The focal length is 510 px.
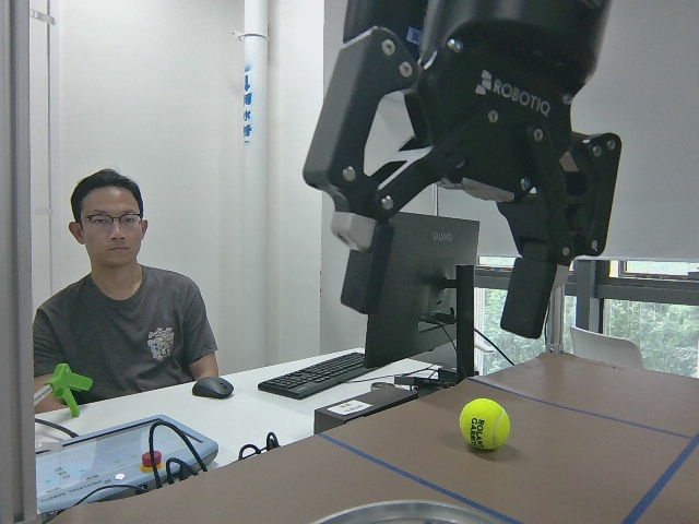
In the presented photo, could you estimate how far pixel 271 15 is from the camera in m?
2.490

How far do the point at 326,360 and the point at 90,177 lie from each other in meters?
0.833

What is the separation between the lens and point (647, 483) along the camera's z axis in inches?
24.02

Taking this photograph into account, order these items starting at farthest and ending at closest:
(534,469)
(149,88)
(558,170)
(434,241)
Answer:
(149,88) > (434,241) > (534,469) > (558,170)

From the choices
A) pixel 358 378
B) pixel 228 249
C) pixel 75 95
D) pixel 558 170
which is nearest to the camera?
pixel 558 170

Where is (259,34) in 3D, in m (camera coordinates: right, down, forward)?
(-0.436, -1.112, 2.451)

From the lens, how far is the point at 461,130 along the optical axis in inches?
9.05

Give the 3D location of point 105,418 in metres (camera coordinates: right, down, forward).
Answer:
(-0.519, 0.329, 1.075)

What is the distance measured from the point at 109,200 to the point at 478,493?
3.796 ft

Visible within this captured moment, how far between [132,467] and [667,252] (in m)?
2.355

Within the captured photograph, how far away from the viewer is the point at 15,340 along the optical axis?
470mm

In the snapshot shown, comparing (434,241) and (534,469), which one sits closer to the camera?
(534,469)

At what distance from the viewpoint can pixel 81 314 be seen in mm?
1361

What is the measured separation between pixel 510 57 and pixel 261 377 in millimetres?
1275

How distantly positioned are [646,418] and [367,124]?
0.830 m

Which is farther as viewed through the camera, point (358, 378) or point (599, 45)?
point (358, 378)

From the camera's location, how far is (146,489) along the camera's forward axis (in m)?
0.747

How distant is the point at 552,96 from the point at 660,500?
1.764 feet

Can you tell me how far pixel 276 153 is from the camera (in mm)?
2501

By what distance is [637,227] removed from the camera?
2.354 metres

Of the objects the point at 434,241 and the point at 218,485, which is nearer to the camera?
the point at 218,485

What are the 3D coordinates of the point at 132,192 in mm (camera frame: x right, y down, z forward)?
(-594, -196, 1388)

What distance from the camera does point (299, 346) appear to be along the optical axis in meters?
2.447
